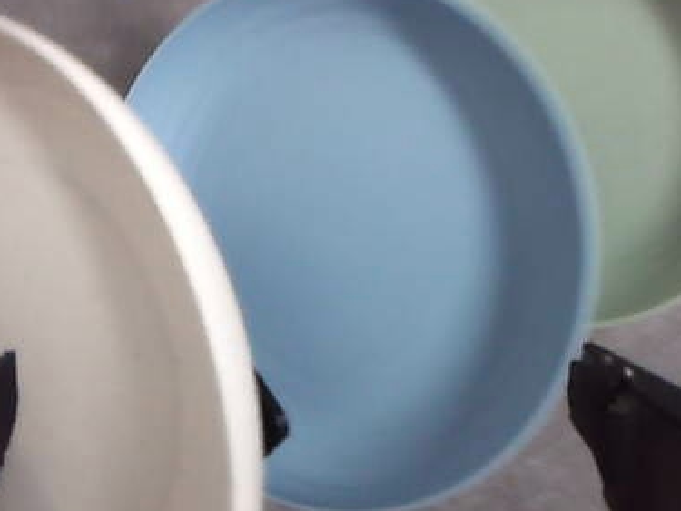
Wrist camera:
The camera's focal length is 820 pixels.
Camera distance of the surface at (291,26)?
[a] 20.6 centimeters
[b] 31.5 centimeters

b

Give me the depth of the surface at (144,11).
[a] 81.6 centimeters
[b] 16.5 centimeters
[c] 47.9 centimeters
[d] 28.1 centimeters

c

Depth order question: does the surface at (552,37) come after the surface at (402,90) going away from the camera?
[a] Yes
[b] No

a

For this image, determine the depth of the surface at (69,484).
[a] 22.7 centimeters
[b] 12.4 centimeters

a

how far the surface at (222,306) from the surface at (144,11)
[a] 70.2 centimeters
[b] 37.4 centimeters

b

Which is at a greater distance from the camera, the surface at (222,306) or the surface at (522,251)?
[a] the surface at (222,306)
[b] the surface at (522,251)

b

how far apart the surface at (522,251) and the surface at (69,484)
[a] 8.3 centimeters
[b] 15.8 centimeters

b

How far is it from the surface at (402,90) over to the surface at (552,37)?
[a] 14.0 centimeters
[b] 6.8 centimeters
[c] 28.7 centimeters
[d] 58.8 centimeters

a

